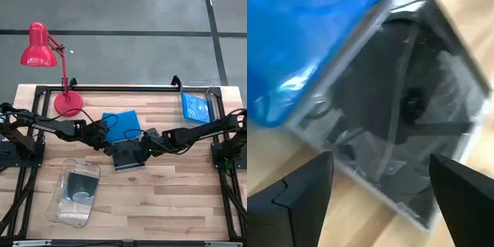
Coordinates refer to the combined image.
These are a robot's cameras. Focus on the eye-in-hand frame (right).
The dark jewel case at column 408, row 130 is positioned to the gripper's right.
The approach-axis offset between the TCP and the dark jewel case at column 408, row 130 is 2.1 inches.
